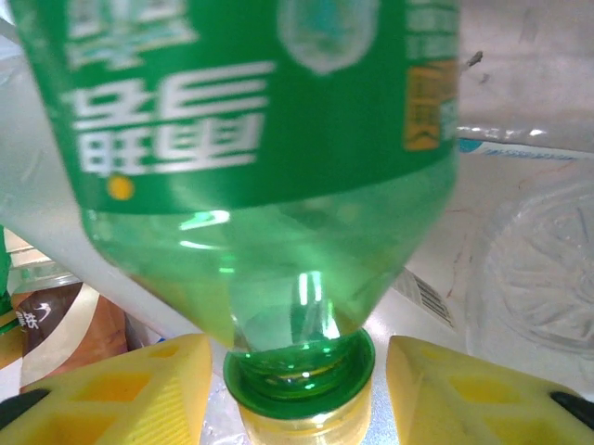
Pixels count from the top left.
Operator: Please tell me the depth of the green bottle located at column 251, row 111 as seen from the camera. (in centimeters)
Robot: 5.7
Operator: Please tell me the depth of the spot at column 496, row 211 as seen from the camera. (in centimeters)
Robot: 14.2
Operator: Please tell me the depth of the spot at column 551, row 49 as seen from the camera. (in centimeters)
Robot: 12.8
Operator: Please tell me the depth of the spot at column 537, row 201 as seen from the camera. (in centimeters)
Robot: 13.9
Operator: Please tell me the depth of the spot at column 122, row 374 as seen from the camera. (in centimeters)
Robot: 7.1
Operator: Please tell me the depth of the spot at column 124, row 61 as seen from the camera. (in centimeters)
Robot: 5.6
